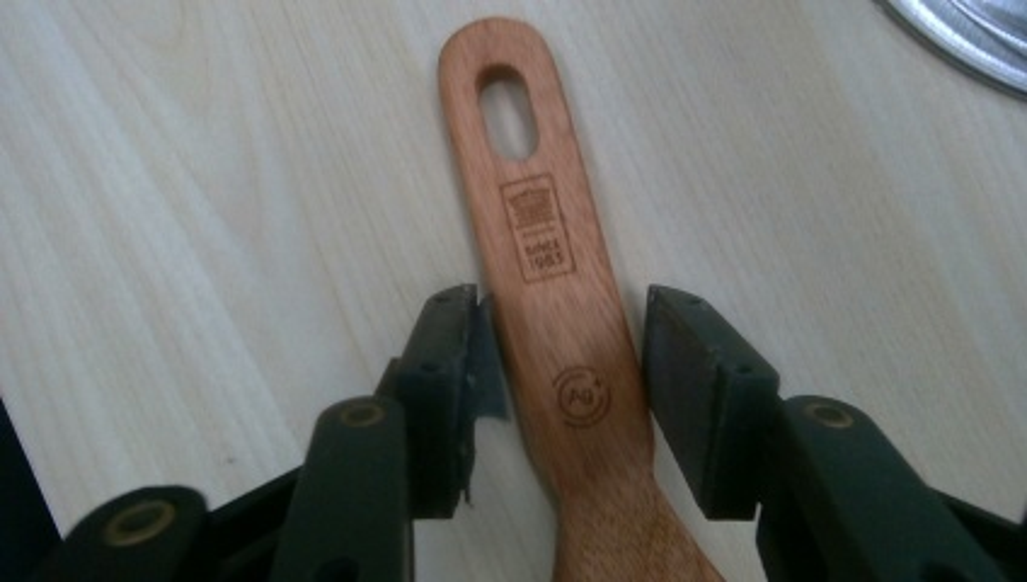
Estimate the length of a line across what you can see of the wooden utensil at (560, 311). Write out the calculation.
Actual span: about 2.4 cm
Edge pixels: (497, 332), (615, 294)
Apparent span = sqrt((615 - 497)^2 + (332 - 294)^2) = 124 px
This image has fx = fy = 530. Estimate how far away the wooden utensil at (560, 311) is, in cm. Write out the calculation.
Distance from the camera = focal length * actual span / apparent span = 530 * 2.4 / 124 = 10.3 cm
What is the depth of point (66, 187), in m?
0.113
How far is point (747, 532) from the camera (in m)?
0.110
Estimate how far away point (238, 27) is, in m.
0.114
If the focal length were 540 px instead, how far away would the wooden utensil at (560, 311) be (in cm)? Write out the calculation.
Distance from the camera = focal length * actual span / apparent span = 540 * 2.4 / 124 = 10.5 cm
